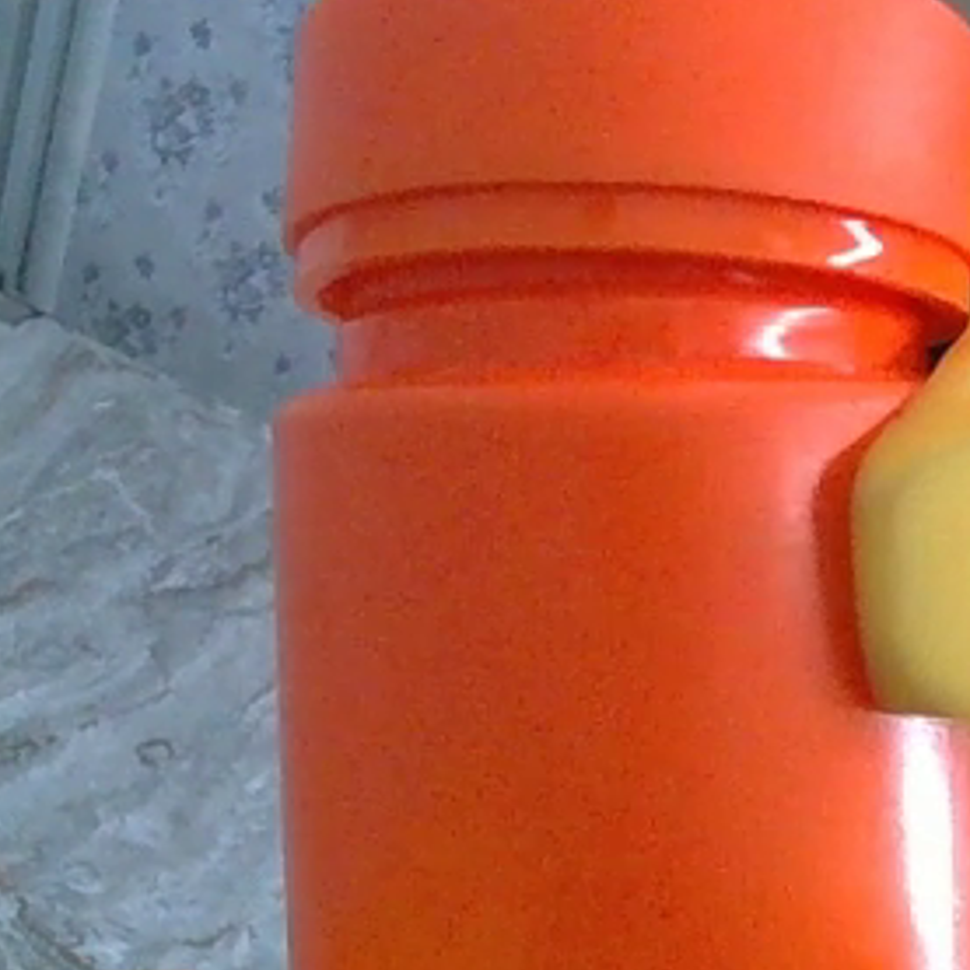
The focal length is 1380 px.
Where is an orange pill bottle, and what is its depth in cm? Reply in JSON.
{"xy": [628, 747], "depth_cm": 8.1}
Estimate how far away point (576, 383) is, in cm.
8.1
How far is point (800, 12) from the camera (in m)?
0.08
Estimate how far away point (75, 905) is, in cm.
41.5
